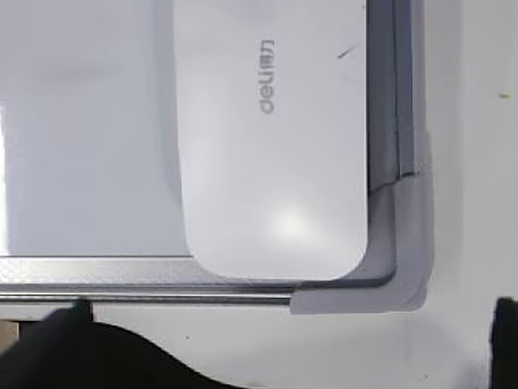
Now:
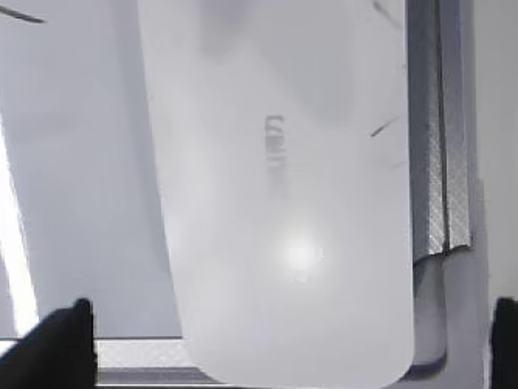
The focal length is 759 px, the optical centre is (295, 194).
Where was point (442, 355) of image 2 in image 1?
[392, 270]
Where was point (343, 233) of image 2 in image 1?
[314, 137]
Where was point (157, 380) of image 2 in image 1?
[159, 290]
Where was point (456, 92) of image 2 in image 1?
[408, 50]
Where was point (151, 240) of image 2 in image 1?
[163, 171]
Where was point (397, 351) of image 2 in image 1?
[353, 242]
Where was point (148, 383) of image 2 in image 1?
[151, 293]
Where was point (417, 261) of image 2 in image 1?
[375, 187]
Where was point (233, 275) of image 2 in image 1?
[227, 172]
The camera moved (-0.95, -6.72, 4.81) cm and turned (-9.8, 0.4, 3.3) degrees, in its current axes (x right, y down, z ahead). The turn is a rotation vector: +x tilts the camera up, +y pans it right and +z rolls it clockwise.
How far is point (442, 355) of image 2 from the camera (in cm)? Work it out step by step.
Match in image 1: (392, 270)
Lens distortion: small
Without the rotation = (392, 270) rotated by (9.8, -0.4, -3.3) degrees = (387, 134)
Shift in y = 134 - 355 = -221 px
Pixels from centre = 134 - 194 = -60 px
Depth = (focal length × move down - pixels from centre × move ahead) / shift = (759 × (-6.72) - (-60) × 4.81) / (-221) = (-5100.48 - (-288.6)) / (-221) = -4811.88 / (-221) = 21.8 cm
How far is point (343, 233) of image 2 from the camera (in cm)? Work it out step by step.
Match in image 1: (314, 137)
Lens distortion: small
Without the rotation = (314, 137) rotated by (9.8, -0.4, -3.3) degrees = (302, 3)
Shift in y = 3 - 233 = -230 px
Pixels from centre = 3 - 194 = -191 px
Depth = (focal length × move down - pixels from centre × move ahead) / shift = (759 × (-6.72) - (-191) × 4.81) / (-230) = (-5100.48 - (-918.71)) / (-230) = -4181.77 / (-230) = 18.2 cm
